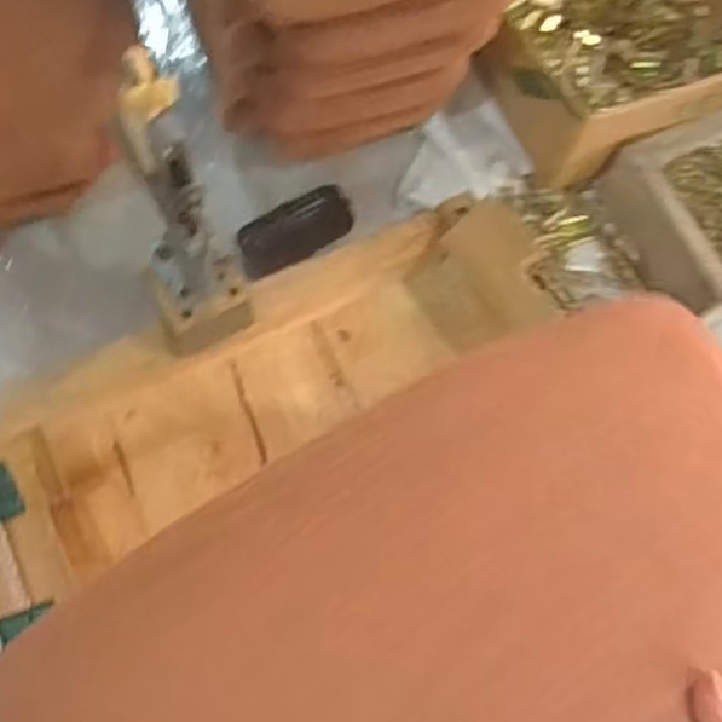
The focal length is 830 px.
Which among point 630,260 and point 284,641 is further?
point 630,260

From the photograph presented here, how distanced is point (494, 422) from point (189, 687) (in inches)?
6.66

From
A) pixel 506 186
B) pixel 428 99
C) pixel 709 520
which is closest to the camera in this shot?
pixel 709 520

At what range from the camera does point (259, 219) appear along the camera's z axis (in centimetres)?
80.4

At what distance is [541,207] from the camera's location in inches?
33.54

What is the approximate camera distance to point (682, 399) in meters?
0.421

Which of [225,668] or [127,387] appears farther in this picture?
[127,387]

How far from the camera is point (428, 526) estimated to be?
0.345 meters

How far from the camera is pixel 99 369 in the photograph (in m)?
0.698

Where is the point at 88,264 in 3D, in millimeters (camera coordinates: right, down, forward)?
(-268, -94, 797)

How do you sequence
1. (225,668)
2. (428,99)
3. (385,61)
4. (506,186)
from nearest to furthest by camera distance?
(225,668) < (385,61) < (428,99) < (506,186)

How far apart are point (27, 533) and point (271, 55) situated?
0.431 metres

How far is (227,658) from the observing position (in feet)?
1.036

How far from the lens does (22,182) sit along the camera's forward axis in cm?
69.8

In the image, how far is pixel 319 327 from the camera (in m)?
0.772

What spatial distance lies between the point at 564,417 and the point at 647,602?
0.294ft

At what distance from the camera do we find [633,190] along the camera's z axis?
828mm

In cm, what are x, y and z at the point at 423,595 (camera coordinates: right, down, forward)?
(2.4, 9.5, 33.8)

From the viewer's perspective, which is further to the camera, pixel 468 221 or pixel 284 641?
pixel 468 221

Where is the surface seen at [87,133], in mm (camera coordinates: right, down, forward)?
(-240, -198, 716)

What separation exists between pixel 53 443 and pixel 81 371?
6.6 cm

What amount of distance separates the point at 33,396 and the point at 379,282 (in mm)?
316

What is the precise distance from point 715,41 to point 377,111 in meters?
0.383
